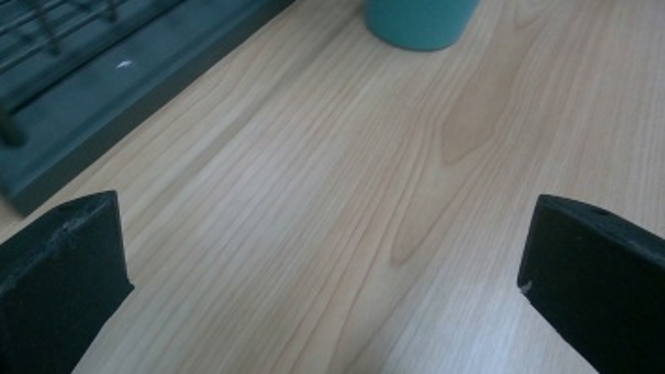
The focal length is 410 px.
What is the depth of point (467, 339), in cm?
14.0
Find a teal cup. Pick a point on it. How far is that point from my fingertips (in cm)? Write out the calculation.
Where the fingertips would meet: pixel (318, 219), depth ≈ 11.4 cm
Teal cup: pixel (423, 0), depth ≈ 20.6 cm
Forward = object depth - fingertip depth = 20.6 - 11.4 = 9.2 cm
Right of the fingertips ≈ 6.1 cm
Down from the fingertips ≈ -10.5 cm
Total distance = √(forward² + right² + down²) = √(9.2² + 6.1² + (-10.5)²) = 15.2 cm
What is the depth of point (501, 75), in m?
0.221
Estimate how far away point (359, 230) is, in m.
0.163
